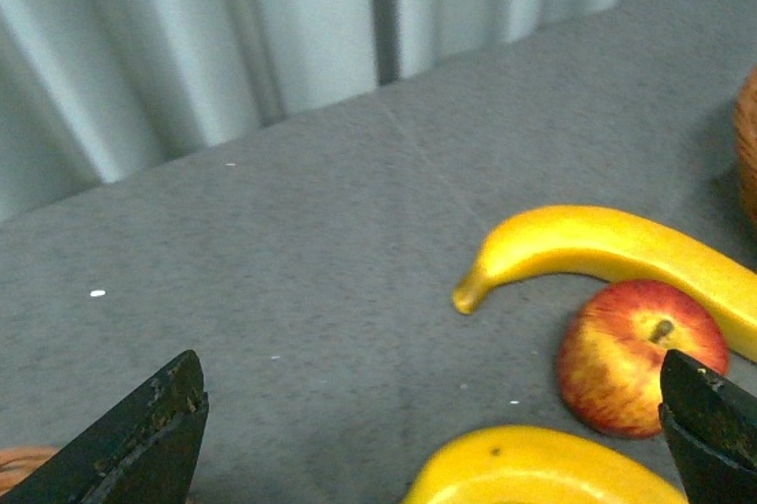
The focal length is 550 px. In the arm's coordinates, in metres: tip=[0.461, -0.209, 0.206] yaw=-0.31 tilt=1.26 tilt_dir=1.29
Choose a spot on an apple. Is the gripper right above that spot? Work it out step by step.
Apple: at (633, 351)
Spot straight below the gripper: below the picture
Offset right in the picture ~ 0.097 m
Offset up in the picture ~ 0.074 m
Picture right, in the arm's axes = (cos(yaw), sin(yaw)) = (cos(-0.31), sin(-0.31)) = (0.952, -0.305)
Picture up, in the arm's axes = (-sin(yaw), cos(yaw)) = (0.305, 0.952)
Move = offset right * picture right + offset up * picture up = 0.097 * (0.952, -0.305) + 0.074 * (0.305, 0.952) = (0.115, 0.041) m
New position = tip + move = (0.461, -0.209) + (0.115, 0.041) = (0.576, -0.168) m
Length of the move = sqrt(0.115**2 + 0.041**2) = 0.122 m
Lined up (within 0.02 m)? 0.122 >= 0.02, so no
